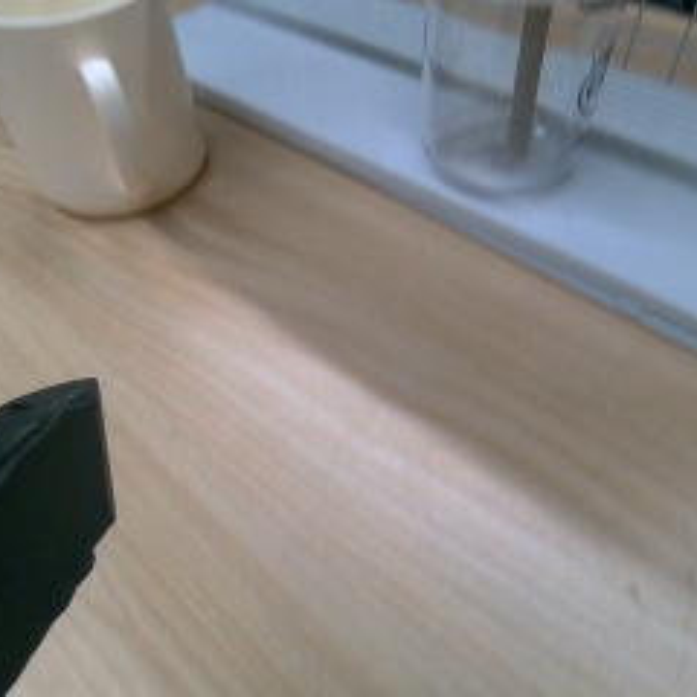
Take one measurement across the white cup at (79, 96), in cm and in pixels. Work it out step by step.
Physical size: about 7.7 cm
Opposite edges: (3, 117), (182, 68)
Size in pixels = sqrt((182 - 3)^2 + (117 - 68)^2) = 186 px
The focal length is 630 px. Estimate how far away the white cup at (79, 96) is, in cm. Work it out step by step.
Distance from the camera = focal length * physical size / size in pixels = 630 * 7.7 / 186 = 26.1 cm
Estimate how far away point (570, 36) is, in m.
0.223
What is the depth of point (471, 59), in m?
0.238
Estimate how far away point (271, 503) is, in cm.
20.1
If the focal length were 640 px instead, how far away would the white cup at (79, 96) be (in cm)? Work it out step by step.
Distance from the camera = focal length * physical size / size in pixels = 640 * 7.7 / 186 = 26.5 cm
